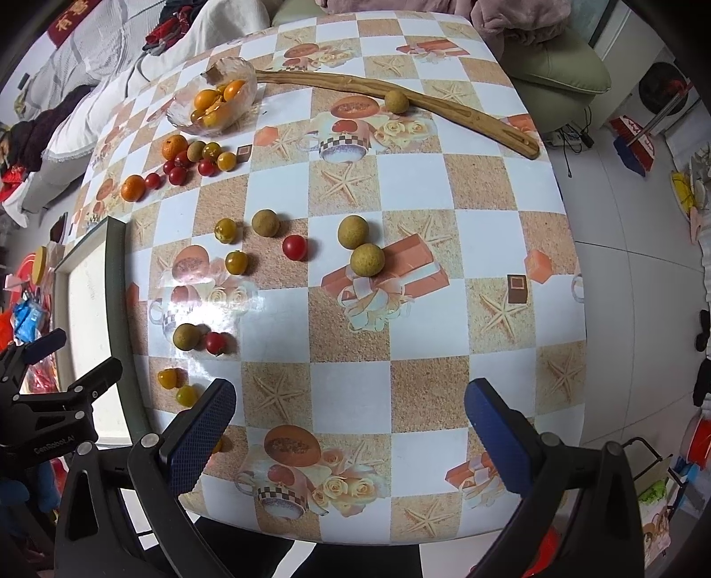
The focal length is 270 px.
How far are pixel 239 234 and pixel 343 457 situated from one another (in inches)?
8.85

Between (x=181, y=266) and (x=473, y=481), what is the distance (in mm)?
353

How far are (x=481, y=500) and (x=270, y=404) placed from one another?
8.46 inches

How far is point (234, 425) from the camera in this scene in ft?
0.734

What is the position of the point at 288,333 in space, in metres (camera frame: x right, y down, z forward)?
(-0.051, 0.026, 0.227)

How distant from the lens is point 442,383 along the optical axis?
0.206 m

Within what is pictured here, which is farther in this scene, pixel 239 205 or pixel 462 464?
pixel 239 205

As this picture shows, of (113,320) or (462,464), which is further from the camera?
(113,320)

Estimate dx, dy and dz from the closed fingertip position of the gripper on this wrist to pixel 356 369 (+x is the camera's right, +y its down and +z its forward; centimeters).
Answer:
(0.5, 1.7, 8.7)

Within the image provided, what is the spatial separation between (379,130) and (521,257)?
185 mm

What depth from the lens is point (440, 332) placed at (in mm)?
211

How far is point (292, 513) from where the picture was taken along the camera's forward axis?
199 mm

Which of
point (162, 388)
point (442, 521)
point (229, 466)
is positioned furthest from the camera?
point (162, 388)

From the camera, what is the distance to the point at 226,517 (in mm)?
206

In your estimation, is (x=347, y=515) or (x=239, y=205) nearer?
(x=347, y=515)

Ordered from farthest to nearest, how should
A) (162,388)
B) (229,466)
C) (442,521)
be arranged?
(162,388)
(229,466)
(442,521)

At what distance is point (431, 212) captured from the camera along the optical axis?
0.729 feet

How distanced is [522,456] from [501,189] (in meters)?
0.240

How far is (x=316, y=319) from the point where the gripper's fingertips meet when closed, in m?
0.102

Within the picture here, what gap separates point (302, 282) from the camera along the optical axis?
22.9 centimetres

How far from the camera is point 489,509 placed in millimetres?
177

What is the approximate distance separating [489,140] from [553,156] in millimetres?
960

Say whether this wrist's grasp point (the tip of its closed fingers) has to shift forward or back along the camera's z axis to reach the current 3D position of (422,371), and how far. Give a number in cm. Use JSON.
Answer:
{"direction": "forward", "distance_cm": 8.0}

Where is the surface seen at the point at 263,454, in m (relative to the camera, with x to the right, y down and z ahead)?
(-0.079, 0.139, 0.216)

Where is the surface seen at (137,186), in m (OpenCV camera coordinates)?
(-0.276, -0.154, 0.254)

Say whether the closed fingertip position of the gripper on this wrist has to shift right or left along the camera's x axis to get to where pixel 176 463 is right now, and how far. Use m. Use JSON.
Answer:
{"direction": "left", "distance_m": 0.052}

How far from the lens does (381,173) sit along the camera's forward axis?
232 mm
